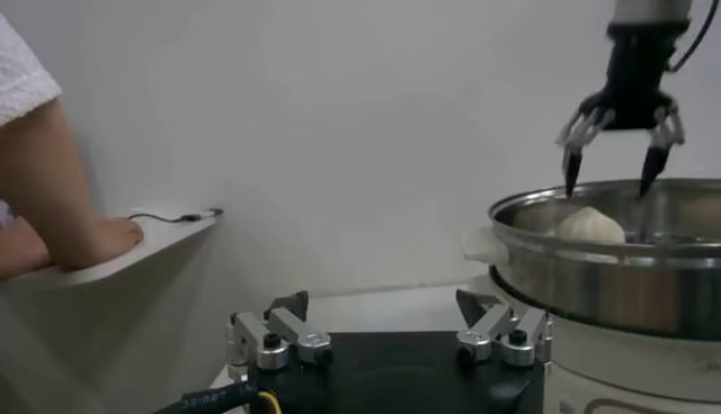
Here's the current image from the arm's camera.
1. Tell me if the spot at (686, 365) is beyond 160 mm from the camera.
Yes.
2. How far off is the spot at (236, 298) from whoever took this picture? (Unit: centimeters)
83.5
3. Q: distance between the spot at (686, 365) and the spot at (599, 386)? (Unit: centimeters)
6.5
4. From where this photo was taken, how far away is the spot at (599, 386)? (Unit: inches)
12.2
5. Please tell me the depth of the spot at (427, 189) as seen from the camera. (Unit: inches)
29.3
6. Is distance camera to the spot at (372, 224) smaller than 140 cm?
Yes.
